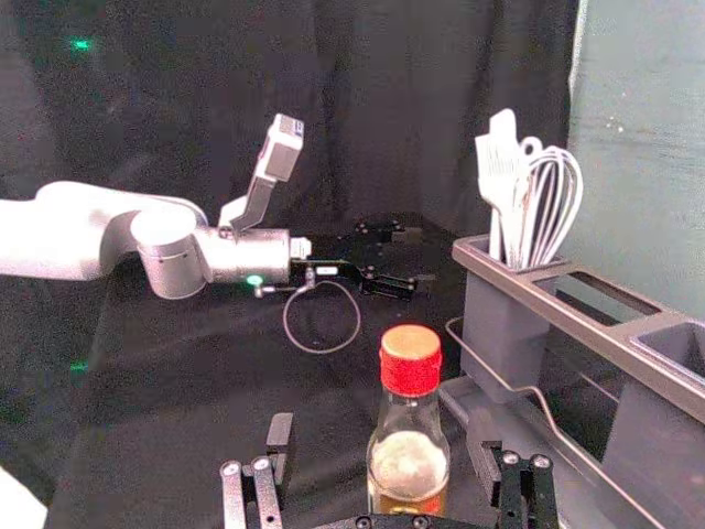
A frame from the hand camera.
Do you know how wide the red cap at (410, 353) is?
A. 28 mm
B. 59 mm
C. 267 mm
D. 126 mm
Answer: A. 28 mm
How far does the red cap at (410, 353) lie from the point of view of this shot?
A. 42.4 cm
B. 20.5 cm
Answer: B. 20.5 cm
